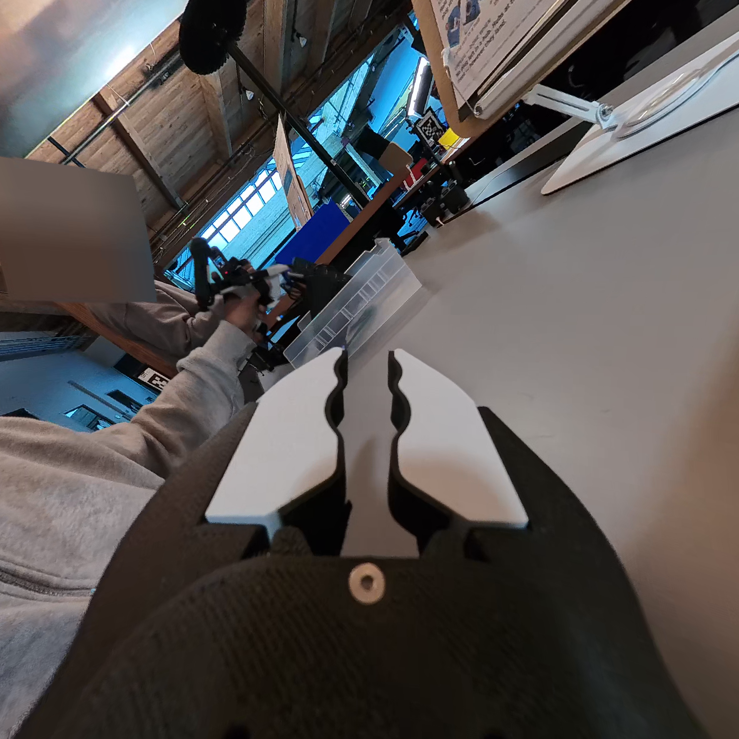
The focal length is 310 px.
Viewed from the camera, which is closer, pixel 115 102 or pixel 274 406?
pixel 274 406

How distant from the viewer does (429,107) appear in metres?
3.13

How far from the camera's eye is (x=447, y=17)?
36.3 centimetres

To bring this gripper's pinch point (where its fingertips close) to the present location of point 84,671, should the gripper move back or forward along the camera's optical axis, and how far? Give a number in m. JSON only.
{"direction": "back", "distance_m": 0.102}

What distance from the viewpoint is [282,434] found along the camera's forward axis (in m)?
0.08

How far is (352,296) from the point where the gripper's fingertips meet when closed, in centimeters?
43.3

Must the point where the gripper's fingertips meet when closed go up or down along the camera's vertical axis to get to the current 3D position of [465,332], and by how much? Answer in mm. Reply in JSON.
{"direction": "up", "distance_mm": 33}

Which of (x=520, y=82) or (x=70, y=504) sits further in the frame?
(x=520, y=82)

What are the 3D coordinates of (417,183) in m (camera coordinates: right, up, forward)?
(0.390, 1.528, 2.545)

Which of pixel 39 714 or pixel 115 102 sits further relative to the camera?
pixel 115 102

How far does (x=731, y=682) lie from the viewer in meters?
0.09

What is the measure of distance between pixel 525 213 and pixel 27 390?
5.53 m

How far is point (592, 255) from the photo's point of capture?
26.5cm

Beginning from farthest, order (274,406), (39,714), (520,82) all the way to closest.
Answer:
(520,82)
(274,406)
(39,714)

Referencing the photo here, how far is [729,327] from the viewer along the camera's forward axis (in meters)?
0.15

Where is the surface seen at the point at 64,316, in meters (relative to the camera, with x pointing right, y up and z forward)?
(-4.907, 0.856, 4.981)

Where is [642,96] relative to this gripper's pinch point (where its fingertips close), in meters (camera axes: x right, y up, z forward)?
(0.345, 0.339, 0.247)

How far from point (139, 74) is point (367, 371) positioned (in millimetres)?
4659

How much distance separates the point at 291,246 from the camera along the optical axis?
101.0 centimetres

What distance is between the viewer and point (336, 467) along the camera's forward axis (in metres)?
0.07

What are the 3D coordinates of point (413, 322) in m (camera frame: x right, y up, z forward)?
(0.067, 0.073, 0.477)

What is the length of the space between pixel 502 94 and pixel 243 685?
480mm

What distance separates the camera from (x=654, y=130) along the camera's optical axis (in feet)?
1.04

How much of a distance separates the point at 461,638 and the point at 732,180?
0.33 metres

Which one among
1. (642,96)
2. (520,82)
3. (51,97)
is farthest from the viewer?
(51,97)

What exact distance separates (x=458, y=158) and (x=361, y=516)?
2.56 metres

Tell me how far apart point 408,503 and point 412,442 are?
0.02m
